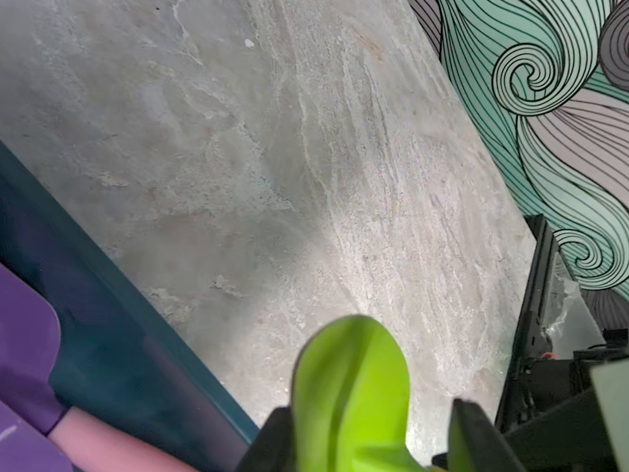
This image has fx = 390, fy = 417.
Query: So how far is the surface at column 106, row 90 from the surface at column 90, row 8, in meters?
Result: 0.053
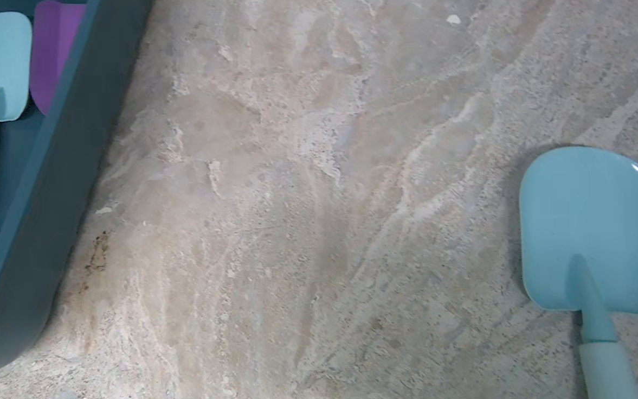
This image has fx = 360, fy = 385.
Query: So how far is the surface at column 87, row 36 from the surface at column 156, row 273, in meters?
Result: 0.130
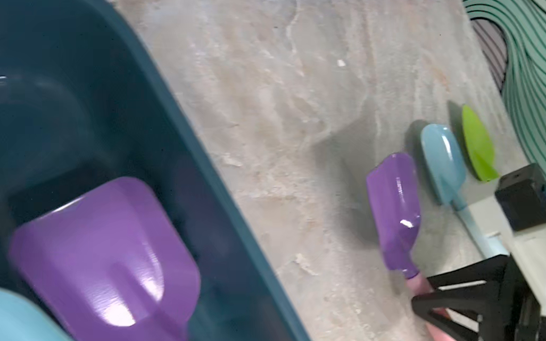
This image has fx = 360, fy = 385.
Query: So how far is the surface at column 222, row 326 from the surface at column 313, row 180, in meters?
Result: 0.128
